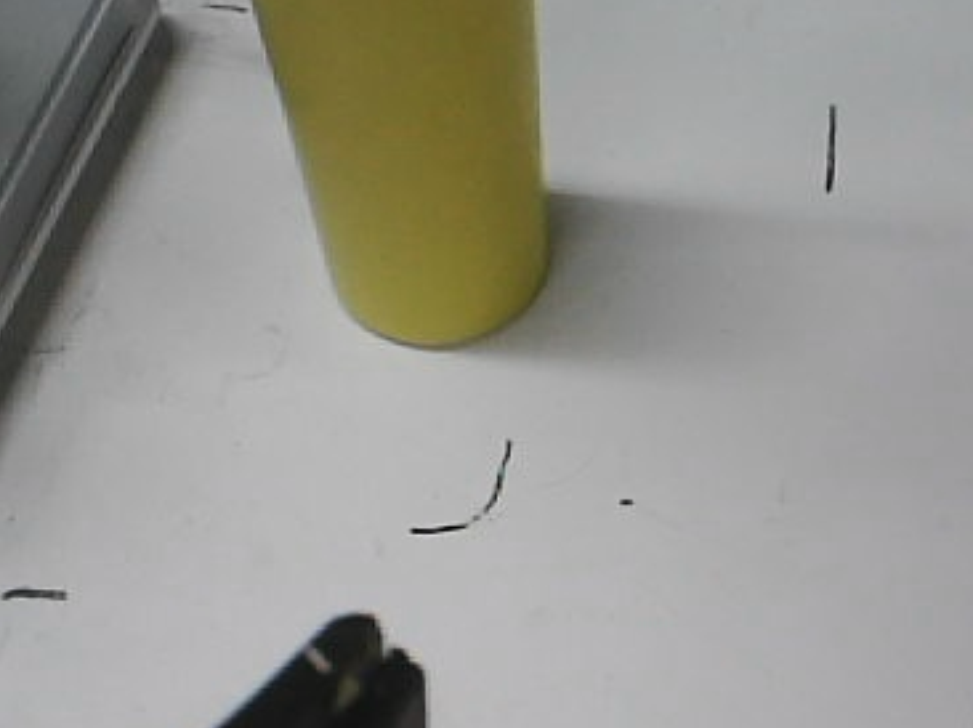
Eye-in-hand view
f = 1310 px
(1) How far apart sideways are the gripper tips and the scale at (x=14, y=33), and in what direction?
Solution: left 19.5 centimetres
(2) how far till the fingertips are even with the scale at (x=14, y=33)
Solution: 29.1 centimetres
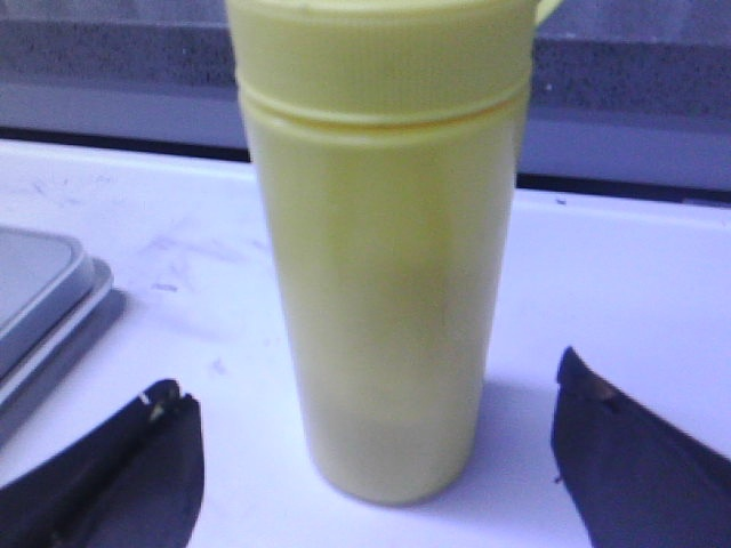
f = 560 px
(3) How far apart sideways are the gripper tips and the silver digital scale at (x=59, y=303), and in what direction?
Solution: left 13.3 centimetres
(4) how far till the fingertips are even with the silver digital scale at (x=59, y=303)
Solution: 12.1 centimetres
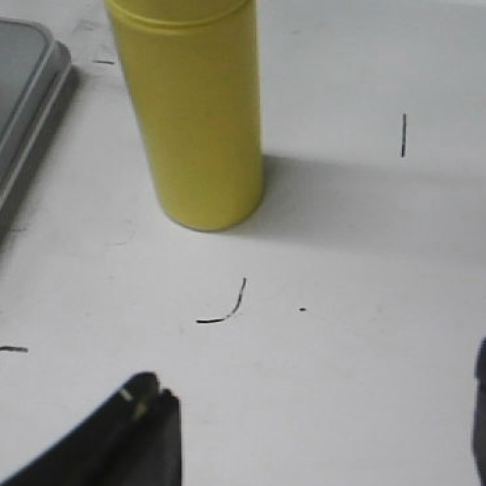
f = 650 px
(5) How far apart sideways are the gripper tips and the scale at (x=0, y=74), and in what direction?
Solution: left 18.7 centimetres
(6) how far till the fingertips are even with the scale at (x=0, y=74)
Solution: 29.2 centimetres
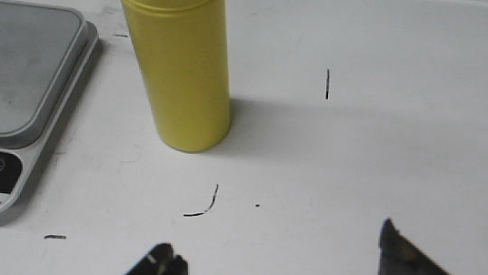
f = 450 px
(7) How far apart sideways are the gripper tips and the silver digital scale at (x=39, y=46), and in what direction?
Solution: left 20.1 centimetres
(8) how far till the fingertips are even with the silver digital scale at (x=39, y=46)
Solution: 28.7 centimetres
